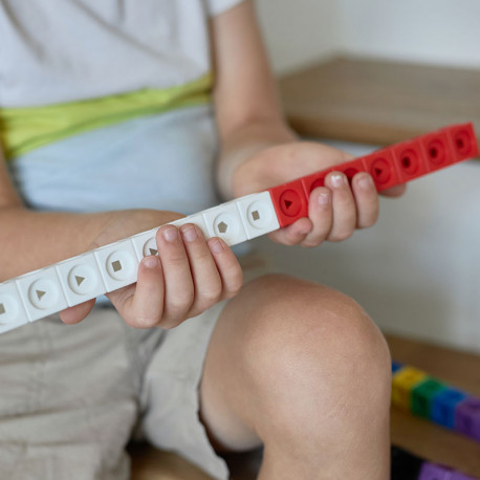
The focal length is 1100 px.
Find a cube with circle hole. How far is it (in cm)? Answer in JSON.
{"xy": [81, 279], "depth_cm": 44.7}
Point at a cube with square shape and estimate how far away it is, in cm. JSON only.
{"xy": [117, 264], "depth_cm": 45.3}
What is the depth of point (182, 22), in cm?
65.2
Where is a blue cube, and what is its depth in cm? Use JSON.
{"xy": [446, 407], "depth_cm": 62.1}
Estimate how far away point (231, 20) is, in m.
0.669
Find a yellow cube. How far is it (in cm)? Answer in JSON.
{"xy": [406, 386], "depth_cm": 63.8}
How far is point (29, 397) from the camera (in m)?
0.538
